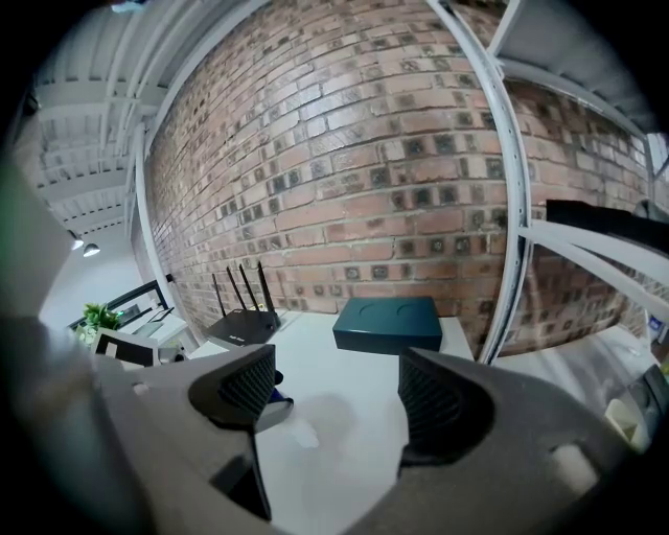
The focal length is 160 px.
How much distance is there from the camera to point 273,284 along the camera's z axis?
588 millimetres

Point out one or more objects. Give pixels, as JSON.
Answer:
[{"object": "blue nozzle", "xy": [277, 398]}]

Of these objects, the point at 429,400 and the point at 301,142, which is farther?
the point at 301,142

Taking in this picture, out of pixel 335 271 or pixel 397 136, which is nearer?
pixel 397 136

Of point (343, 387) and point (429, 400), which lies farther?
point (343, 387)

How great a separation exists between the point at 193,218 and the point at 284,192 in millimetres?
680

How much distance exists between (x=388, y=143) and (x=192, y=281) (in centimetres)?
138.5

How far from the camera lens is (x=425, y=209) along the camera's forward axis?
0.330 m

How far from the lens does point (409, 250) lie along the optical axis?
0.376m

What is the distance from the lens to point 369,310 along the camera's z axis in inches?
15.58

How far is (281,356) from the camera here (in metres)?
0.379

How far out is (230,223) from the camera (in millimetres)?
573

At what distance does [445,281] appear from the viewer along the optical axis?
0.365 metres

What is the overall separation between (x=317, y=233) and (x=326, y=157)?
21.3 cm

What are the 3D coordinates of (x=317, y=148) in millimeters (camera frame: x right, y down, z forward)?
(-52, -322, 367)

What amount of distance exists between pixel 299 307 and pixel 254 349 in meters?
0.523

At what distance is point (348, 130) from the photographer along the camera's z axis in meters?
0.324

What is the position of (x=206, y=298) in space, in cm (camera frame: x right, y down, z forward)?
(-89.9, 21.5, 89.9)
